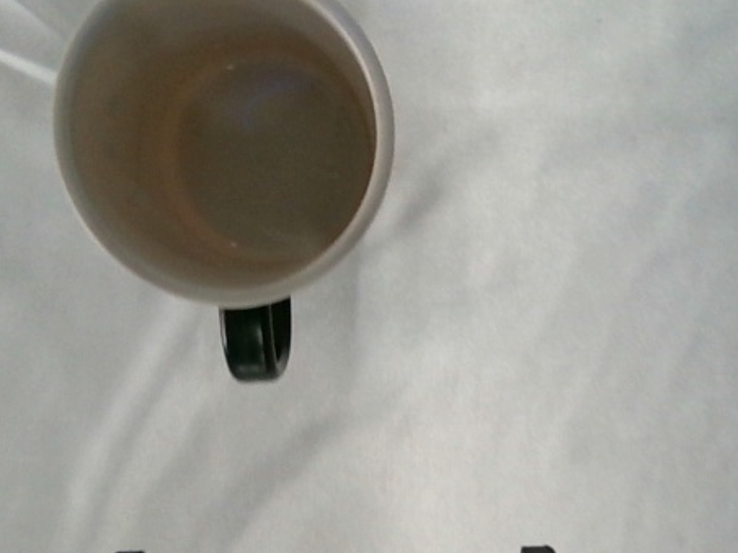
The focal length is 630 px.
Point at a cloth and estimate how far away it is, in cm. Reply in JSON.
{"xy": [600, 340], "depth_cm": 27.1}
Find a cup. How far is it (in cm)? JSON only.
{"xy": [222, 108], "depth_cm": 23.7}
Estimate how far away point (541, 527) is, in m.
0.29
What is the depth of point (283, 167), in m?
0.24
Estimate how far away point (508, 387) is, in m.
0.27
